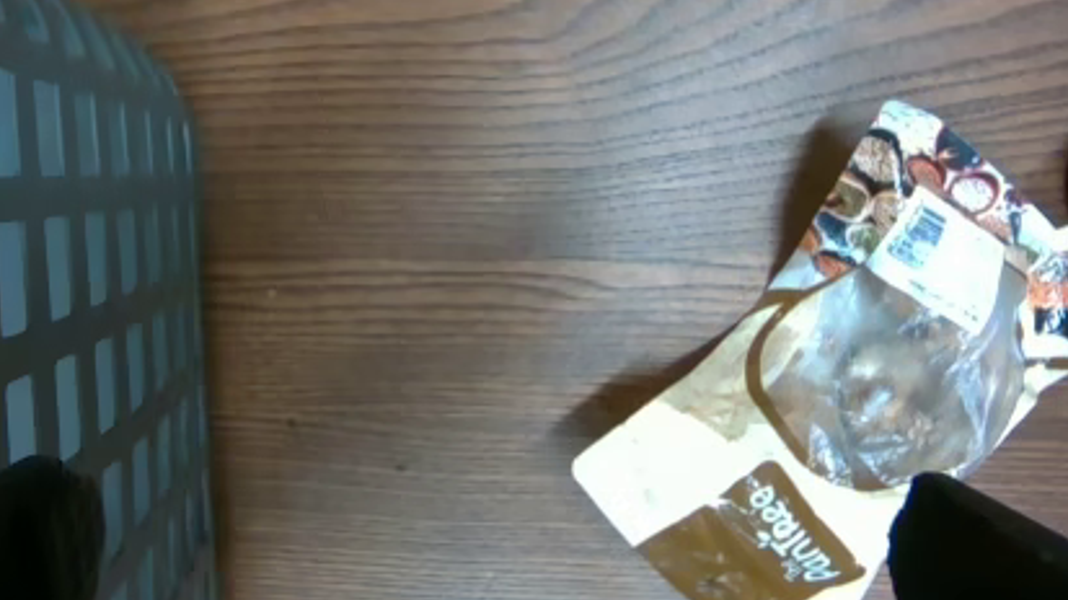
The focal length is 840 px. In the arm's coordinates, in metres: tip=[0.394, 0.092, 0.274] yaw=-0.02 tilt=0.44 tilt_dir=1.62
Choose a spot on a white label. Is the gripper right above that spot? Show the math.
White label: at (939, 259)
Where the gripper would land: (505, 276)
Error right in the image ~ 0.166 m
Error up in the image ~ 0.012 m
Image right, in the arm's axes = (cos(yaw), sin(yaw)) = (cos(-0.02), sin(-0.02)) = (1.000, -0.020)
Image up, in the arm's axes = (-sin(yaw), cos(yaw)) = (0.020, 1.000)
Move = error right * image right + error up * image up = 0.166 * (1.000, -0.020) + 0.012 * (0.020, 1.000) = (0.166, 0.009) m
Goal = tip + move = (0.394, 0.092) + (0.166, 0.009) = (0.560, 0.101) m
Length of the move = sqrt(0.166**2 + 0.009**2) = 0.166 m
Lined up (within 0.02 m)? 0.166 >= 0.02, so no
